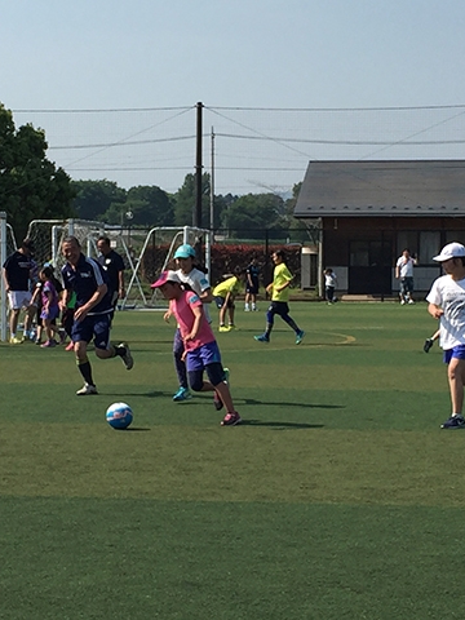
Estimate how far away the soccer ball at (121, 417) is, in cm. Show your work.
Opposite edges: (105, 416), (133, 416)
Actual size ≈ 25.8 cm
Apparent size = 133 − 105 = 28 px
Focal length ≈ 1290 px
Distance = focal length × actual size / apparent size = 1290 × 25.8 / 28 = 1188.6 cm
